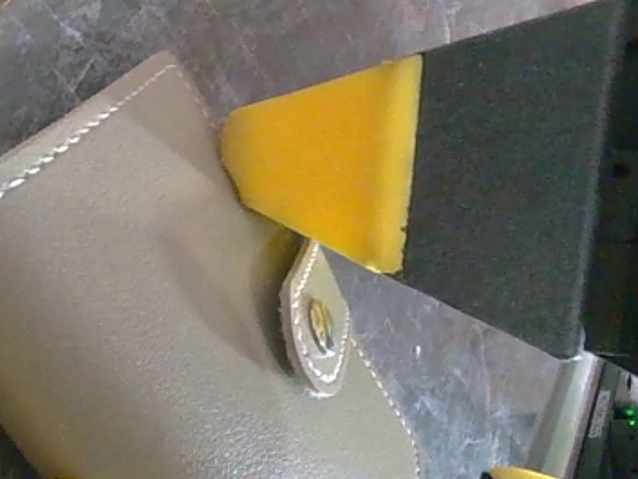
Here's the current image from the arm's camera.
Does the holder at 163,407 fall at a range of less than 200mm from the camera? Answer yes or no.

Yes.

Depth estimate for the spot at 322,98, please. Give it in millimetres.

The camera is 115mm from the spot at 322,98.

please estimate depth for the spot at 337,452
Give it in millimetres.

Roughly 125mm from the viewpoint.

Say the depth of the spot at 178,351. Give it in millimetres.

The camera is 102mm from the spot at 178,351.

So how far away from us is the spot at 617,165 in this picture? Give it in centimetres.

Maybe 11.8cm.

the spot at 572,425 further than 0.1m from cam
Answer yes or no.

Yes.

